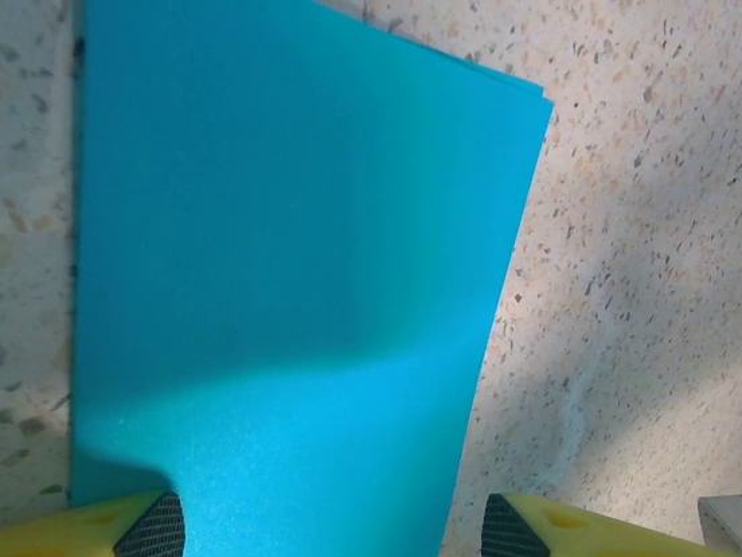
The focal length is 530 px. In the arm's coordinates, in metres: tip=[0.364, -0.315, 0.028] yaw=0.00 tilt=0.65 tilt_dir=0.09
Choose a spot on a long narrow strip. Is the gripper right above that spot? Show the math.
Long narrow strip: pixel (296, 296)
Where the gripper would land: (282, 467)
Error right in the picture ≈ 0.004 m
Error up in the picture ≈ 0.036 m
Picture right, in the arm's axes = (cos(yaw), sin(yaw)) = (cos(0.00), sin(0.00)) = (1.000, 0.000)
Picture up, in the arm's axes = (-sin(yaw), cos(yaw)) = (0.000, 1.000)
Move = error right * picture right + error up * picture up = 0.004 * (1.000, 0.000) + 0.036 * (0.000, 1.000) = (0.004, 0.036) m
New position = tip + move = (0.364, -0.315) + (0.004, 0.036) = (0.368, -0.279) m
Distance to move = sqrt(0.004^2 + 0.036^2) = 0.036 m
Lined up (within 0.02 m)? 0.036 >= 0.02, so no
